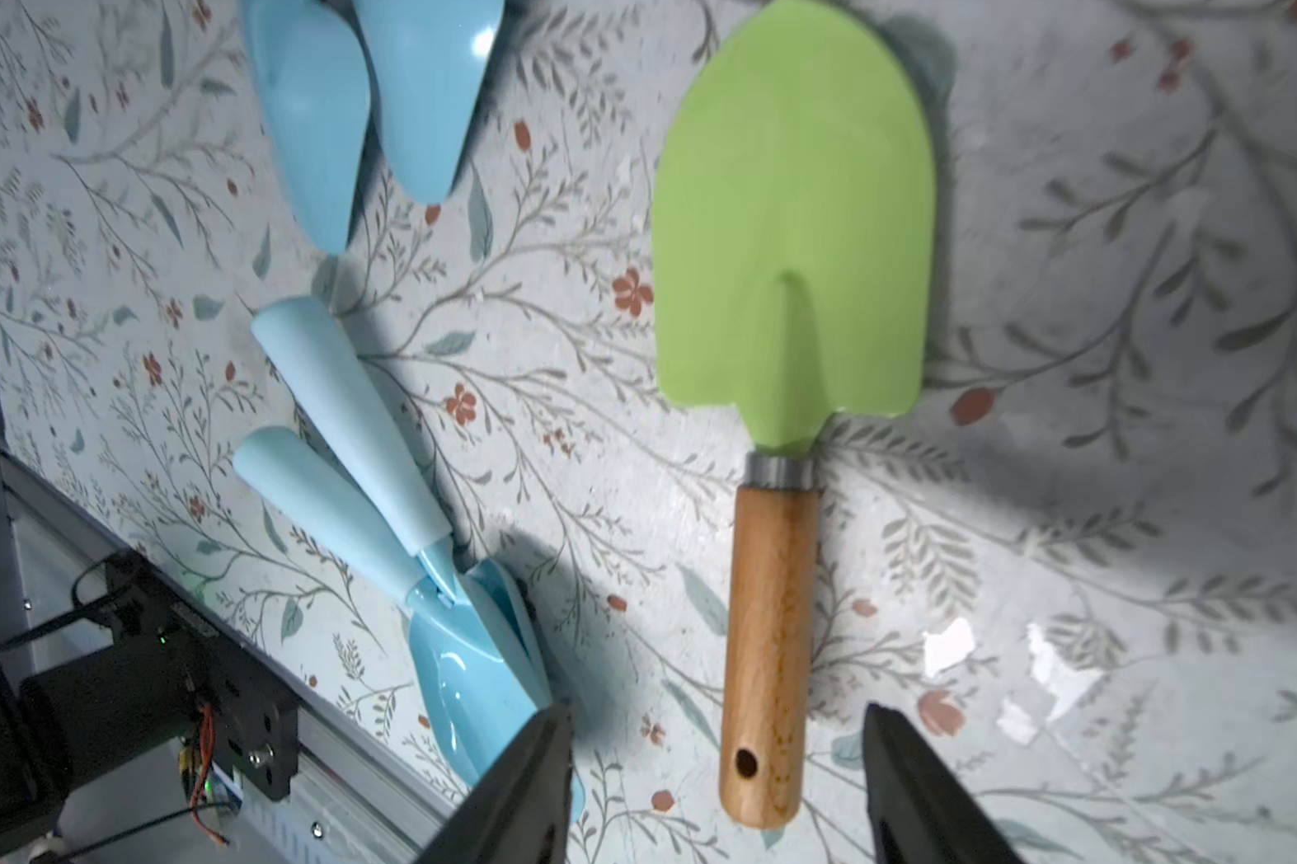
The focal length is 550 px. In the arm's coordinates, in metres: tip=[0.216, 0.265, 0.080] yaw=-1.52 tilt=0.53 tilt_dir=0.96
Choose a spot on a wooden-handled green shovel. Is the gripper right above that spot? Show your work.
Wooden-handled green shovel: at (790, 222)
Where the gripper would land: (814, 606)
Offset right in the image ≈ -0.013 m
Offset up in the image ≈ 0.093 m
Image right, in the arm's axes = (cos(yaw), sin(yaw)) = (cos(-1.52), sin(-1.52)) = (0.051, -0.999)
Image up, in the arm's axes = (-sin(yaw), cos(yaw)) = (0.999, 0.051)
Move = offset right × image right + offset up × image up = -0.013 × (0.051, -0.999) + 0.093 × (0.999, 0.051) = (0.092, 0.018) m
Goal = tip + move = (0.216, 0.265) + (0.092, 0.018) = (0.308, 0.283) m
Length of the move = √(0.092² + 0.018²) = 0.094 m
Lined up (within 0.02 m)? 0.094 ≥ 0.02, so no
